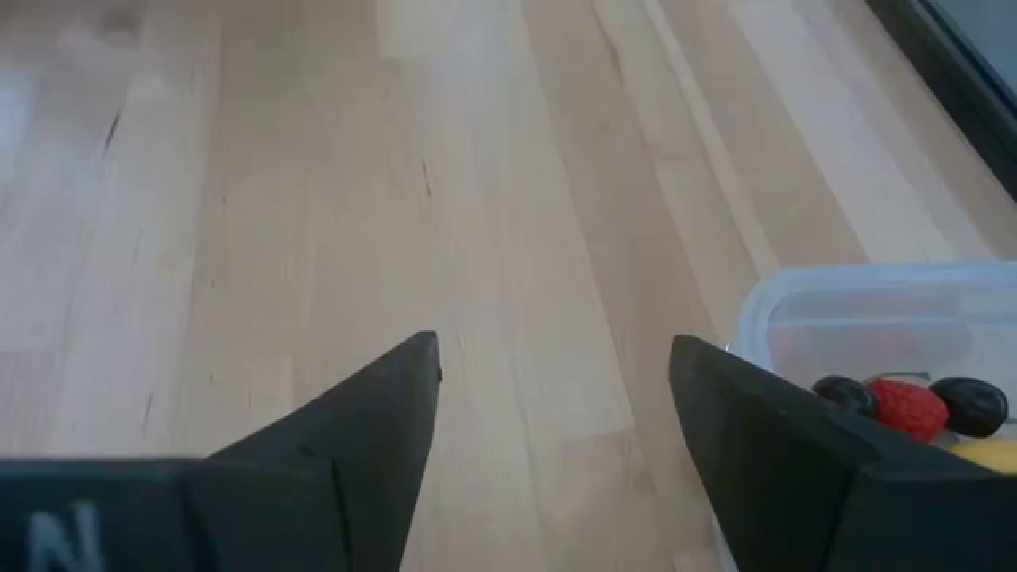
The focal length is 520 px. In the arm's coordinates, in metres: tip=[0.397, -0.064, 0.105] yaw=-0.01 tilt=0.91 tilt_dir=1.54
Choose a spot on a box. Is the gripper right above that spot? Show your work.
Box: pixel (890, 342)
Going straight down, the gripper lands at: (526, 474)
Error right in the image ~ 0.166 m
Error up in the image ~ 0.058 m
Image right, in the arm's axes = (cos(yaw), sin(yaw)) = (cos(-0.01), sin(-0.01)) = (1.000, -0.010)
Image up, in the arm's axes = (-sin(yaw), cos(yaw)) = (0.010, 1.000)
Move = error right * image right + error up * image up = 0.166 * (1.000, -0.010) + 0.058 * (0.010, 1.000) = (0.167, 0.056) m
Goal = tip + move = (0.397, -0.064) + (0.167, 0.056) = (0.564, -0.008) m
Distance to move = sqrt(0.167**2 + 0.056**2) = 0.176 m
Lined up (within 0.02 m)? 0.176 >= 0.02, so no
